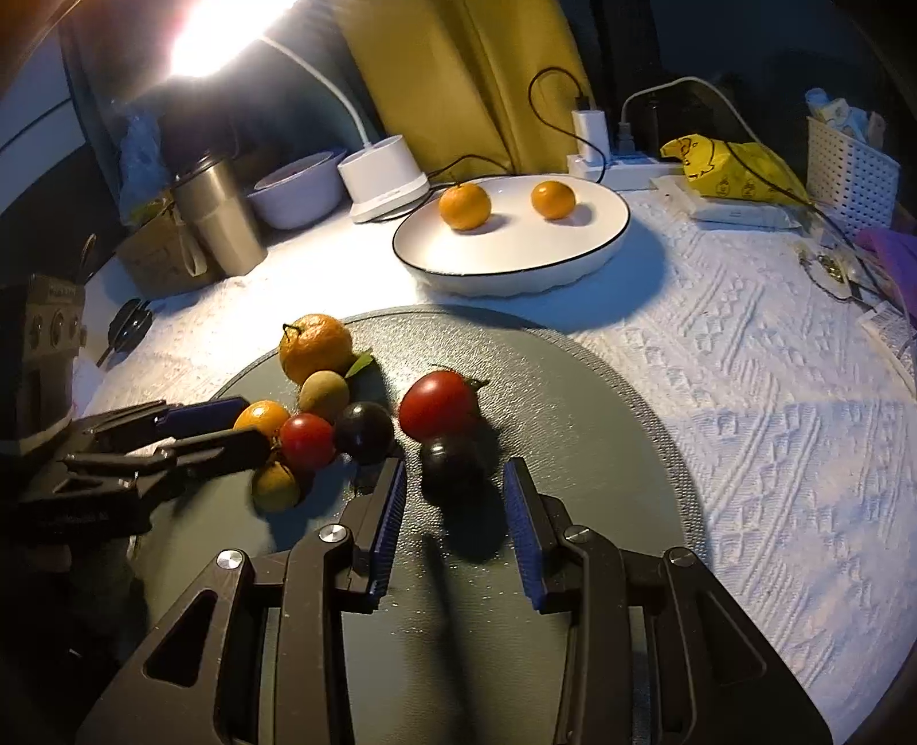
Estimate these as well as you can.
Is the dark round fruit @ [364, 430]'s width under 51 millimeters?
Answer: yes
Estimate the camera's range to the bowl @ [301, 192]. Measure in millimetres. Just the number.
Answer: 369
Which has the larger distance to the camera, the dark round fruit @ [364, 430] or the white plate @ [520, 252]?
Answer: white plate
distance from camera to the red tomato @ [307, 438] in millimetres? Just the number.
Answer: 144
